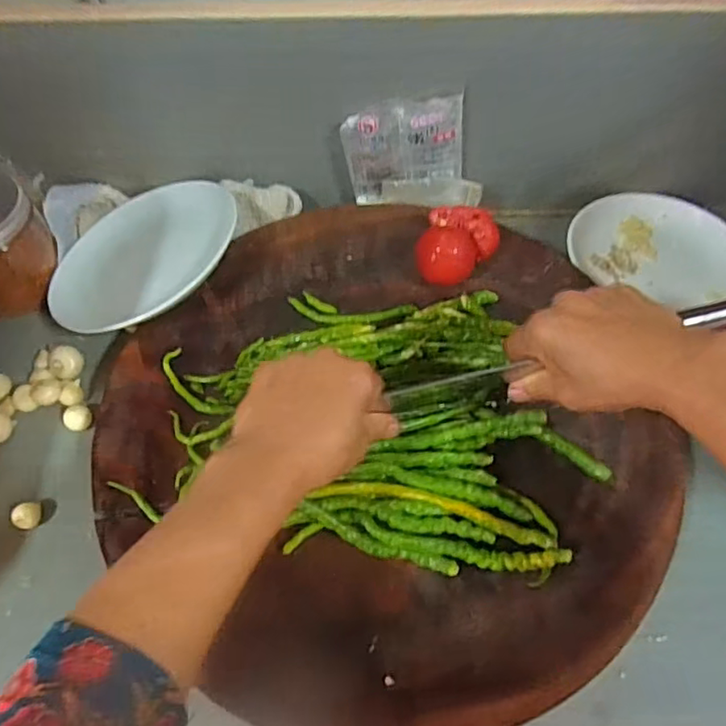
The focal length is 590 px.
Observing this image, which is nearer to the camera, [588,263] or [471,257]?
[471,257]

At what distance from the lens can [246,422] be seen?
33.5 cm

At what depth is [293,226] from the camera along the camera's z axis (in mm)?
556

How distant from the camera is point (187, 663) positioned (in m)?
0.265

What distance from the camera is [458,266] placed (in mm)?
501

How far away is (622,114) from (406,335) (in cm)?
31.1

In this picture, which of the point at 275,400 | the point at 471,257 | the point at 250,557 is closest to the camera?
the point at 250,557

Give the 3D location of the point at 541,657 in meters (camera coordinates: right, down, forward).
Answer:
(0.116, 0.190, 0.386)

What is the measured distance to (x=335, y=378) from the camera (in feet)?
1.134

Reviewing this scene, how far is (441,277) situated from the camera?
0.503m

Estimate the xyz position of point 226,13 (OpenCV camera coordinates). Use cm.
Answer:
(-11.2, -28.8, 48.9)

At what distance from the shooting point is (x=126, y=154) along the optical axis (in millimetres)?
556

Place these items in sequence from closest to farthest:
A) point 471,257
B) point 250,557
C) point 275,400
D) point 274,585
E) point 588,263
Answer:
1. point 250,557
2. point 275,400
3. point 274,585
4. point 471,257
5. point 588,263

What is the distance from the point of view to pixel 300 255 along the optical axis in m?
0.539

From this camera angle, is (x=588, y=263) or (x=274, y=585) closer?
(x=274, y=585)

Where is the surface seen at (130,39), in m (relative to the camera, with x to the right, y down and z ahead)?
(-0.193, -0.269, 0.493)

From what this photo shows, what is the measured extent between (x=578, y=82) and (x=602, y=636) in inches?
18.39

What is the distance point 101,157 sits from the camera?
55.5 centimetres

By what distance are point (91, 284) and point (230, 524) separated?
13.60 inches

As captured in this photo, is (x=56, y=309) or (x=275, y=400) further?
(x=56, y=309)

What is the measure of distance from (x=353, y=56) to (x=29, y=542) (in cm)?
47.9

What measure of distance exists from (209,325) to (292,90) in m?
0.226

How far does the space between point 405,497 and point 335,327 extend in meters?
0.155
